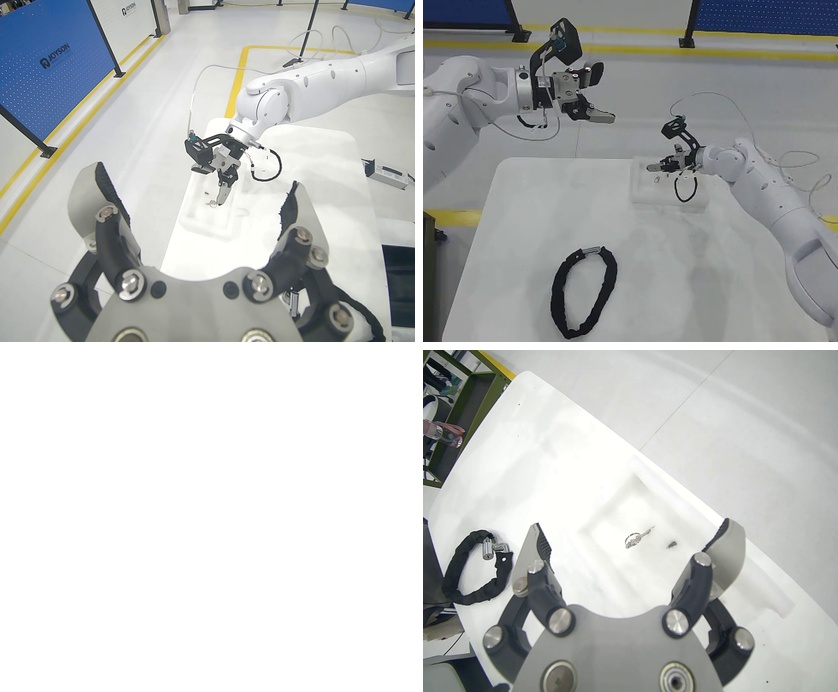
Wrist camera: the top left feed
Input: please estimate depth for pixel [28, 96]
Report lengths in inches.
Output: Pixel [28, 96] sits about 52.6 in away.
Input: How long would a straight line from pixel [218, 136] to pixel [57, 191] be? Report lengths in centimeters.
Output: About 165.9 cm apart.
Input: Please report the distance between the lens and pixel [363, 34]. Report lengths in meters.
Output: Pixel [363, 34] sits about 2.659 m away.
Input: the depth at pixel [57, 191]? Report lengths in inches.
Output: 53.2 in.
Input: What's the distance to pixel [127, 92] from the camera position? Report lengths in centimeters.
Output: I'd say 211.7 cm.
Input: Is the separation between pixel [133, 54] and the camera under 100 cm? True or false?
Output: false
